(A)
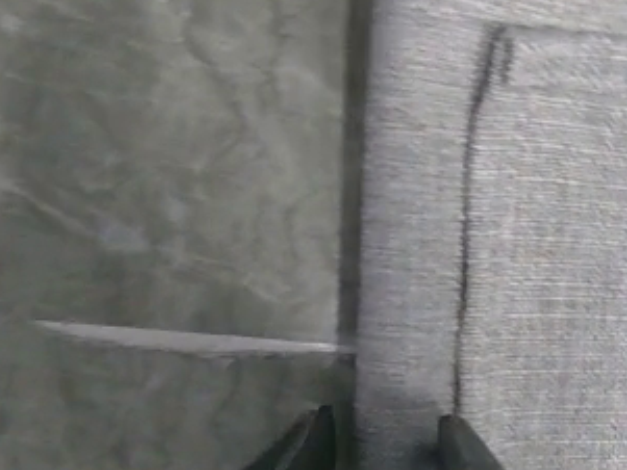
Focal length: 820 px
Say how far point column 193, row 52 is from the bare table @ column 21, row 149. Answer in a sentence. The straight-line distance between point column 193, row 52 and the bare table @ column 21, row 149 is 3.2 cm.
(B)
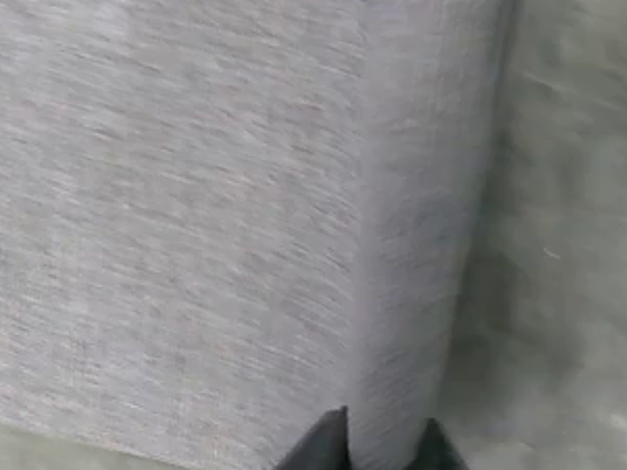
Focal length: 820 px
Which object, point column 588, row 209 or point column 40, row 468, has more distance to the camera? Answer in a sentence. Checking point column 588, row 209 against point column 40, row 468, the farther from the camera turns out to be point column 40, row 468.
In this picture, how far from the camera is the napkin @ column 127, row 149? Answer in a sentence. The camera sees the napkin @ column 127, row 149 at a depth of 17.4 cm.
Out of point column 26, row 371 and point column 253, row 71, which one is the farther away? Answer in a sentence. Of point column 26, row 371 and point column 253, row 71, the one sitting further away is point column 26, row 371.
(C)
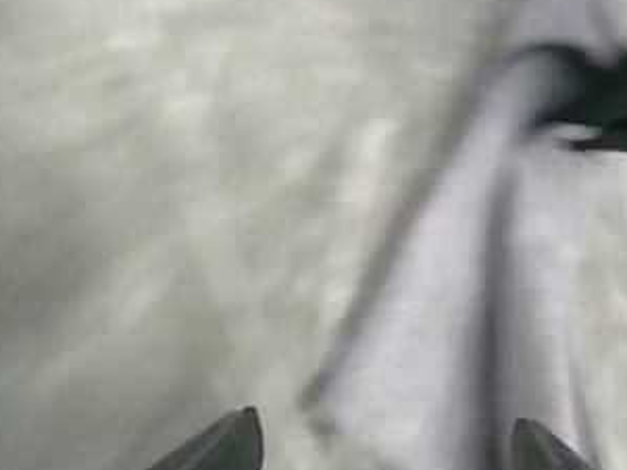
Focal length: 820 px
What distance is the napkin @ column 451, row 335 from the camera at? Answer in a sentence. From the lens, the napkin @ column 451, row 335 is about 31.5 cm away.
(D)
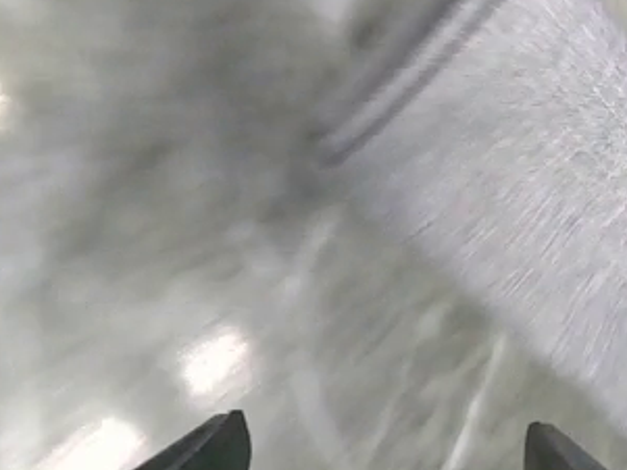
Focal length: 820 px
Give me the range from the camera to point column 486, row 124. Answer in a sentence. From the lens, point column 486, row 124 is about 22.1 cm away.
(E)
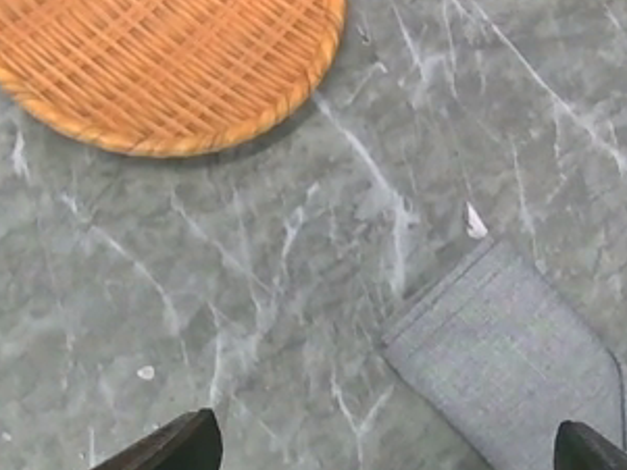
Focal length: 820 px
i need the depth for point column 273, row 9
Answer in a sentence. Looking through the camera, point column 273, row 9 is about 42.8 cm away.
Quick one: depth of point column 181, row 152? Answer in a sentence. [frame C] The distance between the lens and point column 181, row 152 is 23.9 cm.
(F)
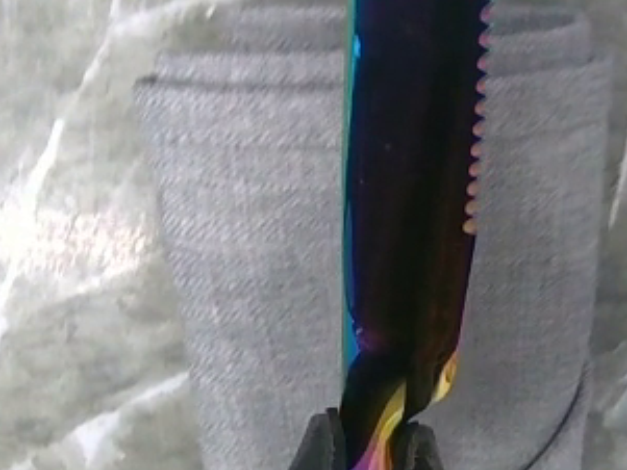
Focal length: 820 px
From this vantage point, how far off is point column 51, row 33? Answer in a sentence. The z-distance from the camera to point column 51, row 33 is 16.9 cm.
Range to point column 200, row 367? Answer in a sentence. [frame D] From the lens, point column 200, row 367 is about 23.0 cm away.
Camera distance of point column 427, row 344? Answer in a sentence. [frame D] Point column 427, row 344 has a depth from the camera of 24.7 cm.
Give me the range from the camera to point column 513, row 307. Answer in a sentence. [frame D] Point column 513, row 307 lies at roughly 23.8 cm from the camera.
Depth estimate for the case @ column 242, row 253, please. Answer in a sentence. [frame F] The camera sees the case @ column 242, row 253 at a depth of 15.7 cm.
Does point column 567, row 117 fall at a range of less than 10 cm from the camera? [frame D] No.
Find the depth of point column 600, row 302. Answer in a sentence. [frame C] Point column 600, row 302 is at a depth of 42.0 cm.
